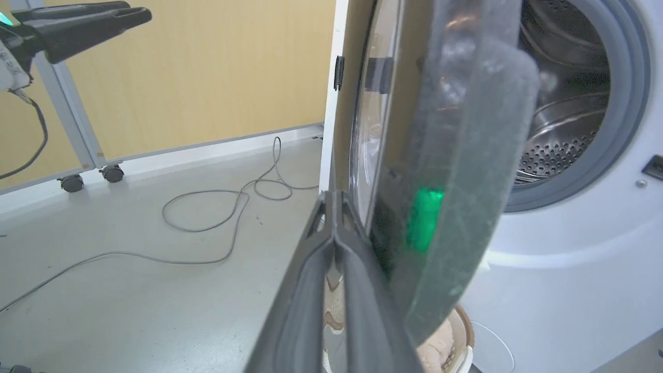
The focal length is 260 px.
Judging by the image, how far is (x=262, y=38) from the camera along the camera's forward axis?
37.60 inches

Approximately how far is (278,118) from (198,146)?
368mm

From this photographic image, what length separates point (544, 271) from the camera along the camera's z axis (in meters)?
0.343

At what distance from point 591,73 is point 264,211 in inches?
35.45

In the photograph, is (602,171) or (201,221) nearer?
(602,171)

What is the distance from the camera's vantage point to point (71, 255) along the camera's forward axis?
2.083ft

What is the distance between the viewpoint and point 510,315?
40.0 centimetres

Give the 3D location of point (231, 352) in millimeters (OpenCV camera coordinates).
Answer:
(-197, 335, 499)

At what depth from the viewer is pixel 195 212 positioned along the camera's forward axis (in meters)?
0.818

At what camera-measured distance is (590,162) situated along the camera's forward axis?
0.283 metres

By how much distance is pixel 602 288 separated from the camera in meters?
0.293

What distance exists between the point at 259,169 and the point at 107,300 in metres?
0.643

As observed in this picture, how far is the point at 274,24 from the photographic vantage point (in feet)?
3.123

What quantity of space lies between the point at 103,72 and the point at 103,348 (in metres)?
0.762

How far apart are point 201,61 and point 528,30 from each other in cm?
95.9

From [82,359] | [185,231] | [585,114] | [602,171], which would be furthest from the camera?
[185,231]

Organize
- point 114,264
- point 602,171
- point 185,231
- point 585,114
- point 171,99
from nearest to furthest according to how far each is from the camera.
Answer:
point 602,171, point 585,114, point 114,264, point 185,231, point 171,99

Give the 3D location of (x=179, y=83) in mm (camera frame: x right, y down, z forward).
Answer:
(-527, -353, 881)

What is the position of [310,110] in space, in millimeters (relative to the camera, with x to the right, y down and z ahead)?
(-98, -368, 1265)

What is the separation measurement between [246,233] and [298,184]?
0.303 metres

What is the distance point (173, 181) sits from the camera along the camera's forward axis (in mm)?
945

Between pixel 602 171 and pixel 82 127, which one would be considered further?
pixel 82 127

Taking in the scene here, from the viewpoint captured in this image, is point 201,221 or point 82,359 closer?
point 82,359
